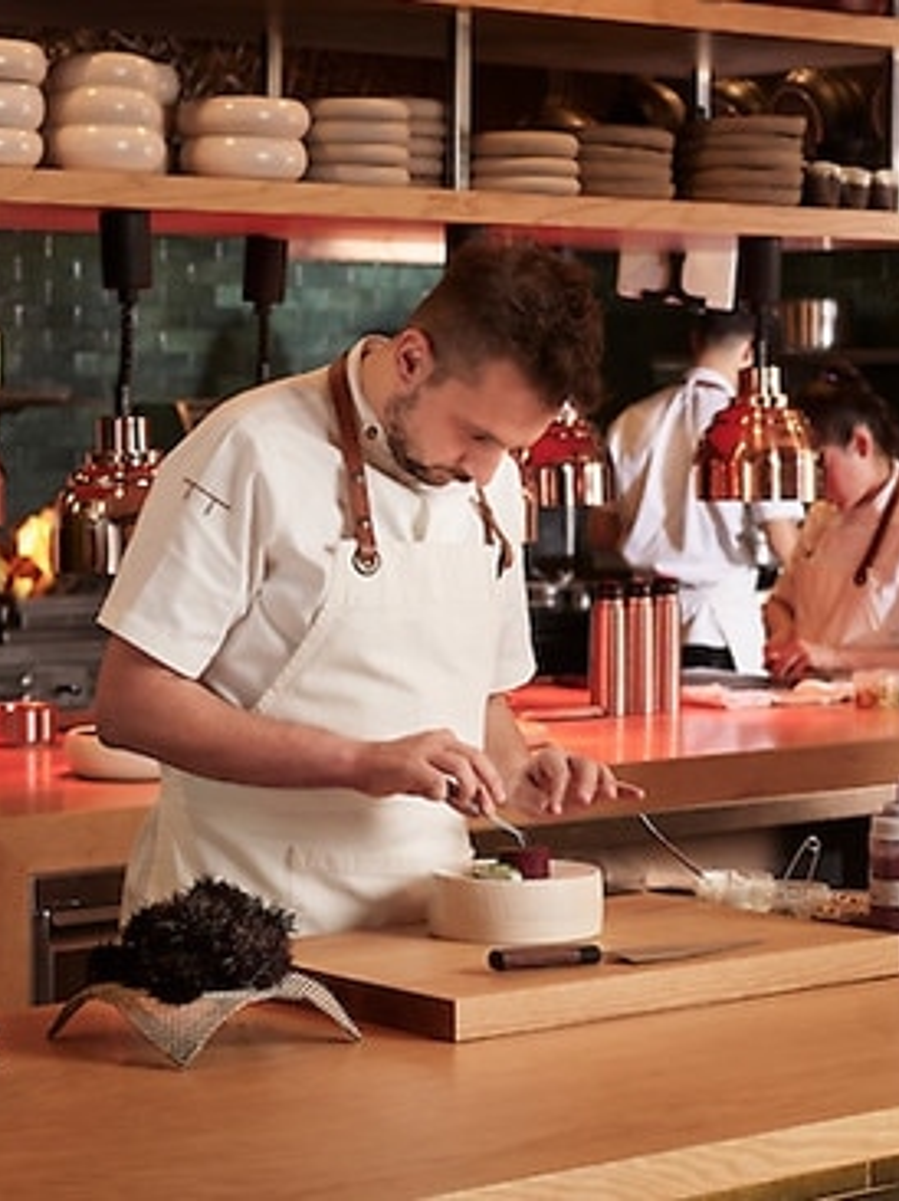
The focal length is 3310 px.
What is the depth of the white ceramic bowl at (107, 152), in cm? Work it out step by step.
Endpoints: (47, 146), (167, 150)
Real size: about 20.9 cm
Apparent size = sqrt((167 - 47)^2 + (150 - 146)^2) = 120 px
Depth = focal length * real size / apparent size = 3310 * 20.9 / 120 = 576.5 cm
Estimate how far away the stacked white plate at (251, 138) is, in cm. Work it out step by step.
Endpoints: (177, 126), (308, 132)
Real size: about 23.6 cm
Apparent size = sqrt((308 - 177)^2 + (132 - 126)^2) = 131 px
Depth = focal length * real size / apparent size = 3310 * 23.6 / 131 = 596.3 cm
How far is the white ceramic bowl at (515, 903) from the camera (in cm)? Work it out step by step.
Endpoints: (426, 909), (605, 898)
Real size: about 21.3 cm
Apparent size = sqrt((605 - 426)^2 + (909 - 898)^2) = 179 px
Depth = focal length * real size / apparent size = 3310 * 21.3 / 179 = 393.9 cm
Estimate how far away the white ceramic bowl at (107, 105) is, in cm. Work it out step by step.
Endpoints: (48, 104), (165, 109)
Real size: about 20.3 cm
Apparent size = sqrt((165 - 48)^2 + (109 - 104)^2) = 117 px
Depth = focal length * real size / apparent size = 3310 * 20.3 / 117 = 574.3 cm
